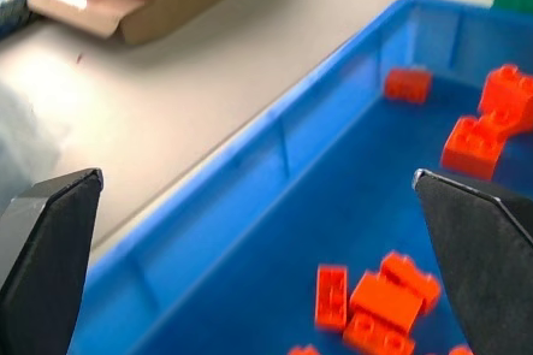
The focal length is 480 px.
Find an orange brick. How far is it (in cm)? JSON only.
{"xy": [378, 297], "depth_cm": 22.5}
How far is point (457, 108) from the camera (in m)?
0.329
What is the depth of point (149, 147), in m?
0.359
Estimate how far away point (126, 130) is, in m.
0.381
